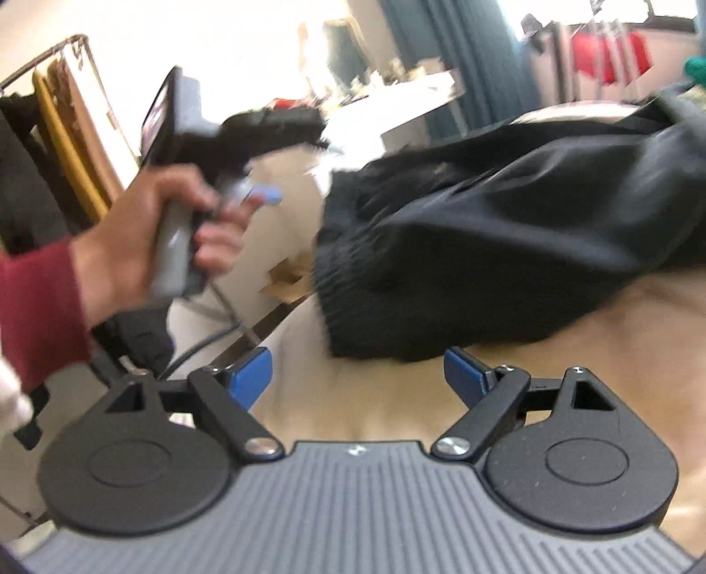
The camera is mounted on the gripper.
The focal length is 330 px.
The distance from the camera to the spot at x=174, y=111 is 9 inches.
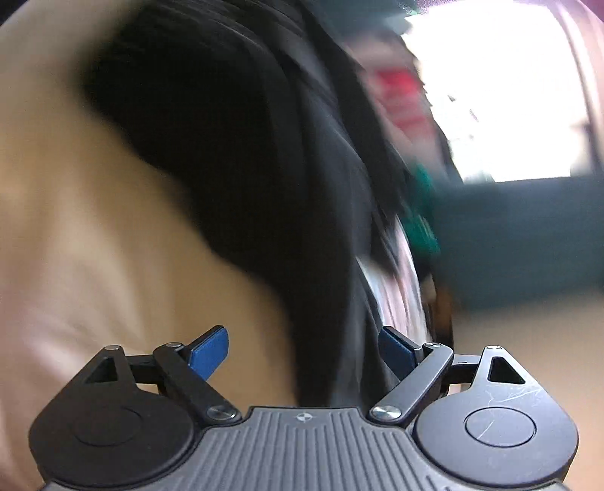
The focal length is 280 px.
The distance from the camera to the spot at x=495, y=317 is 89 inches.
